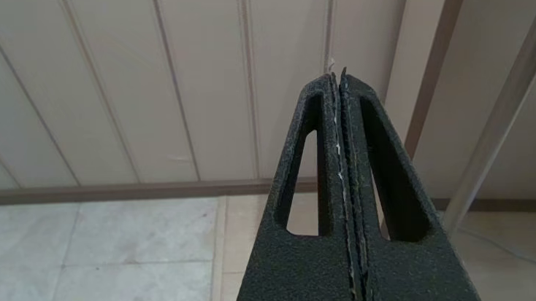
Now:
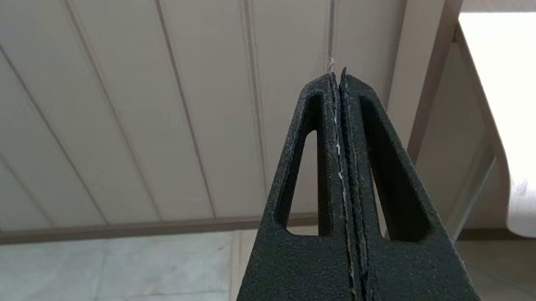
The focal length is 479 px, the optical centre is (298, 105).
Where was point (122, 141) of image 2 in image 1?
[91, 77]
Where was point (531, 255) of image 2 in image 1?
out of view
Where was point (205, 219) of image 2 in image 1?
[188, 180]
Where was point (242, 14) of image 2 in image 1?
out of view
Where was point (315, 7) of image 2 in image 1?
out of view
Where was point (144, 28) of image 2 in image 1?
out of view
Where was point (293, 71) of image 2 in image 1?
out of view
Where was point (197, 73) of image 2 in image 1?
out of view
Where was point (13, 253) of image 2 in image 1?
out of view
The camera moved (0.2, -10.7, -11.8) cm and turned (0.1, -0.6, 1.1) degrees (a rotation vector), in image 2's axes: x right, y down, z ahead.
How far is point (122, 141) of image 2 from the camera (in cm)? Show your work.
In image 1: (91, 77)
Lens distortion: small
With the camera's turn undone = (91, 77) rotated by (-0.1, 0.6, -1.1) degrees = (96, 82)
Parallax in y = 82 - 141 = -59 px
Pixels from centre = 82 - 105 = -23 px
Depth = (focal length * move down - pixels from centre * move ahead) / parallax = (479 * (-10.7) - (-23) * (-11.8)) / (-59) = (-5125.3 - 271.4) / (-59) = -5396.7 / (-59) = 91.5 cm
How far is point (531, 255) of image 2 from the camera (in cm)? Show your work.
In image 1: out of view, so can't triangulate
Estimated depth ≈ 121.3 cm
